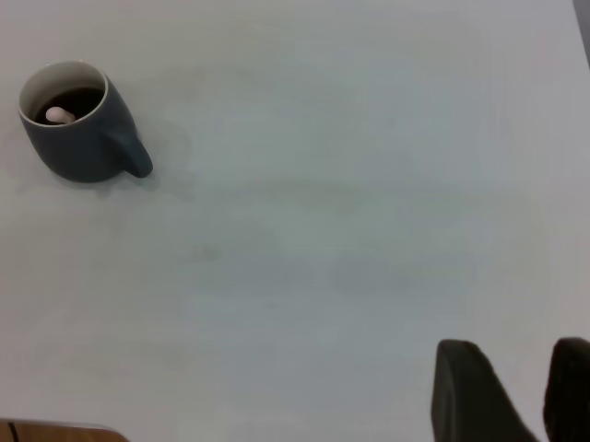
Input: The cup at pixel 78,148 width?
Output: approximately 93 mm
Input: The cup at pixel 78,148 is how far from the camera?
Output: approximately 516 mm
